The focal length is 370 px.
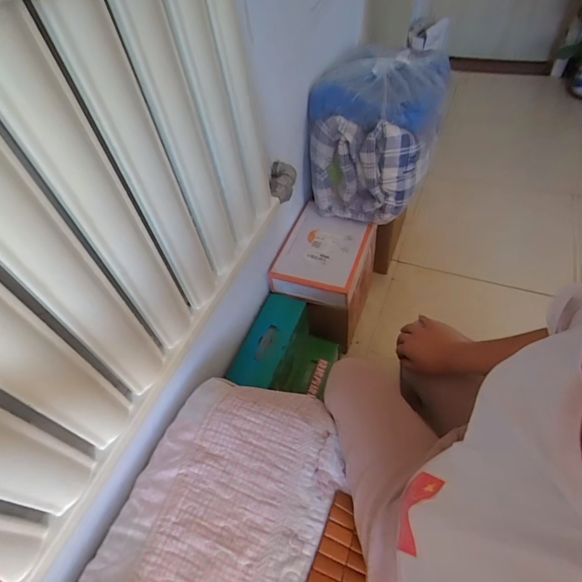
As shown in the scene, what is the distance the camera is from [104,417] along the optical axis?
1.661 feet

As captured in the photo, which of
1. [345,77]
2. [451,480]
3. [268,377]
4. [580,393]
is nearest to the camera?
[580,393]

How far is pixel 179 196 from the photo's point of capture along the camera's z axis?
0.557 m

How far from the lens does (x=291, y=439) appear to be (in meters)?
0.648

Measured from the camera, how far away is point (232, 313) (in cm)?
97.9

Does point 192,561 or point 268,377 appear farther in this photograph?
point 268,377

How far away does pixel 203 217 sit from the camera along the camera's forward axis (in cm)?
62.8

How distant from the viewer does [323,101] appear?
3.183 feet

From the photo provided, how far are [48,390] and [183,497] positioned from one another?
304mm

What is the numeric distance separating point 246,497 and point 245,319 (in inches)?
18.90

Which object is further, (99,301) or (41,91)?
(99,301)

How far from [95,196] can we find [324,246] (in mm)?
720

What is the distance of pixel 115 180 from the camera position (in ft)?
1.421

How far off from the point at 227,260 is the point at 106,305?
0.279 metres

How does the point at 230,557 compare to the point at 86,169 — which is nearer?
the point at 86,169

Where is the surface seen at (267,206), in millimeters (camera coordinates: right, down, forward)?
(-52, -181, 798)

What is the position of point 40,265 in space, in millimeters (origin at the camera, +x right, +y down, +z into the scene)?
(-254, -26, 375)

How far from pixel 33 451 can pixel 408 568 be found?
1.305 feet

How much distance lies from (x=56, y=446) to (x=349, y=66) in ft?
3.589

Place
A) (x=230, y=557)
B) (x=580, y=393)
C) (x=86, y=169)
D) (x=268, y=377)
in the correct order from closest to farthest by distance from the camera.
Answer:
(x=580, y=393), (x=86, y=169), (x=230, y=557), (x=268, y=377)

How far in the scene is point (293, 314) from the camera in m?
1.009

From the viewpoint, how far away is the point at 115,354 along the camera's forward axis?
506 mm

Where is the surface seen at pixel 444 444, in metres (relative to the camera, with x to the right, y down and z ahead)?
(0.227, 0.226, 0.548)
